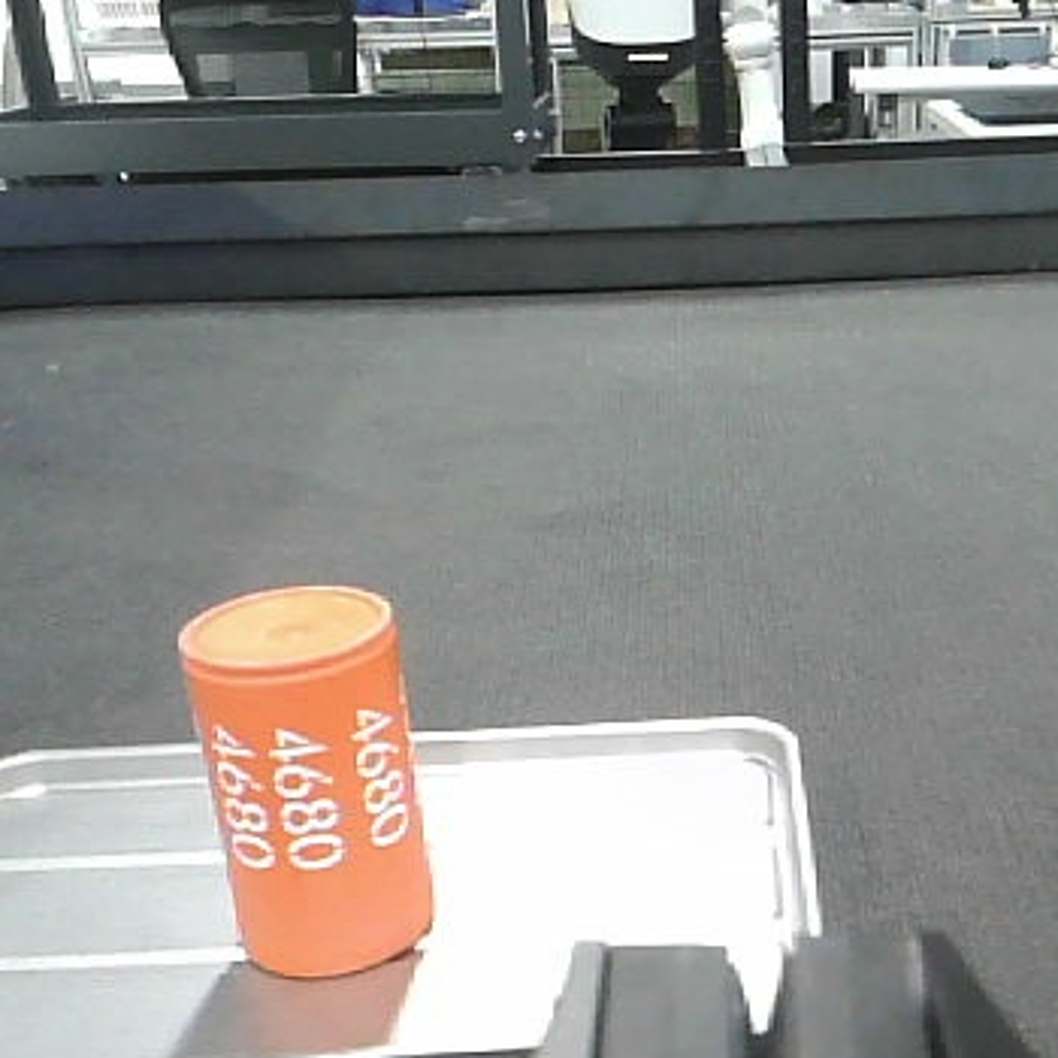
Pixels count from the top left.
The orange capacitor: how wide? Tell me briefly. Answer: About 0.043 metres, judging by the image.
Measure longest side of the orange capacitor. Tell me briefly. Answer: About 0.090 metres, I think.
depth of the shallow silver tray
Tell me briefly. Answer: Roughly 0.372 metres from the viewpoint.
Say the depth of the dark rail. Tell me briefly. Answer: Close to 1.018 metres.
